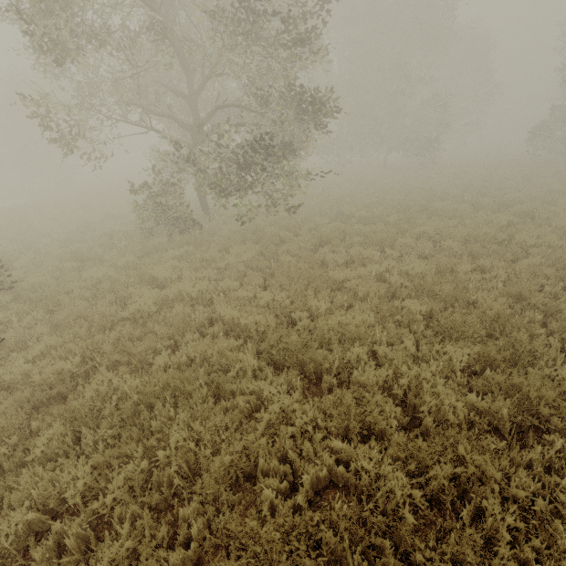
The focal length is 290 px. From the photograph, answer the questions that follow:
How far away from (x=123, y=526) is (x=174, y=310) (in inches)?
152

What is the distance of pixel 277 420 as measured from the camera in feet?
12.4

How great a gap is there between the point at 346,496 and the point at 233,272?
234 inches

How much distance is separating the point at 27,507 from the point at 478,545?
465 cm

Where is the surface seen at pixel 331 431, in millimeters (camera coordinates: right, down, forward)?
(639, 1937, 3831)

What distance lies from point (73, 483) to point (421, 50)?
32808 millimetres

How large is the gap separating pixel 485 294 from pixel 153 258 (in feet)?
30.7

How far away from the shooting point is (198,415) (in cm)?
402

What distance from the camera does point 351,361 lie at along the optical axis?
478 cm

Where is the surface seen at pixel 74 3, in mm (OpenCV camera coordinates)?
(-5203, -6981, 7242)

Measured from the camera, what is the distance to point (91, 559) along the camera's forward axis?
2719 mm

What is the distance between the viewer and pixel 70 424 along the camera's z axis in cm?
393

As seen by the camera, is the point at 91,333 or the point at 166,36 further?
the point at 166,36

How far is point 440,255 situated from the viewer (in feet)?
28.5

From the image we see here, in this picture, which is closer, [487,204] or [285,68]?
[285,68]

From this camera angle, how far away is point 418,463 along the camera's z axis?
3.37m

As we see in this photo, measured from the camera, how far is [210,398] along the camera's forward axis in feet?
14.5

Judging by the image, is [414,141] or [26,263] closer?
[26,263]

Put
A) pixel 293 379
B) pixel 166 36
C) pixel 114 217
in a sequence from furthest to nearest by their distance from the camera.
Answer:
pixel 114 217
pixel 166 36
pixel 293 379

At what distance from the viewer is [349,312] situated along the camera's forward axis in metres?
6.00

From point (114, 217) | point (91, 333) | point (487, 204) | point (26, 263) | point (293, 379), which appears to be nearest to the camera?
point (293, 379)

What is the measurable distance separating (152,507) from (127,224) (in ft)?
40.4
